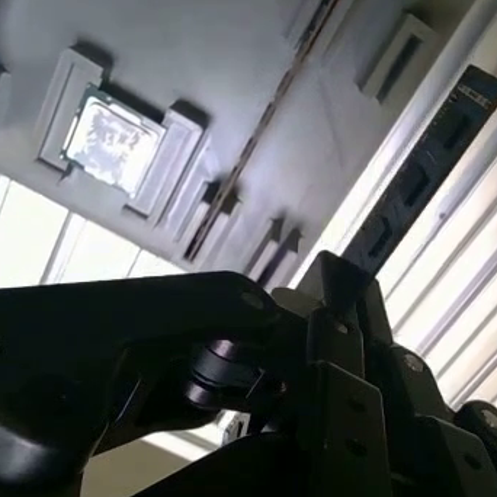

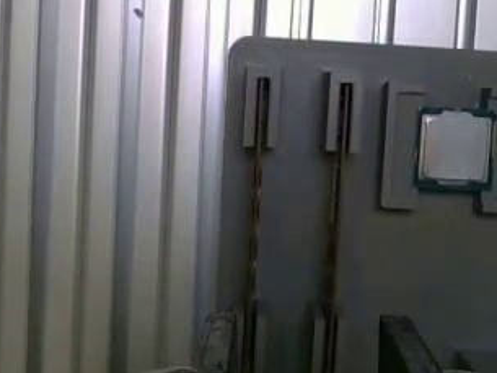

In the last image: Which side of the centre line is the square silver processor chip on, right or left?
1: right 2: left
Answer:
1: right
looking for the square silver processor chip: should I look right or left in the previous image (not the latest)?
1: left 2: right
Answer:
1: left
